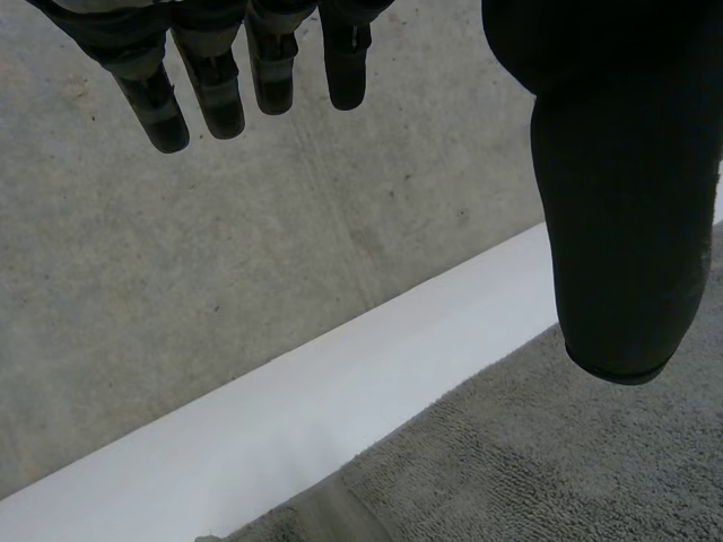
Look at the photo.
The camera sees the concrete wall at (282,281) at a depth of sixty-four centimetres.
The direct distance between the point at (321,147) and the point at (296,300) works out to twenty-three centimetres.
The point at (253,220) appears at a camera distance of sixty-one centimetres.
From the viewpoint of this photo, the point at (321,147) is sixty-five centimetres away.
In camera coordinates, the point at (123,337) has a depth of fifty-six centimetres.
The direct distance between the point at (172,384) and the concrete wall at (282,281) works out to twenty centimetres.
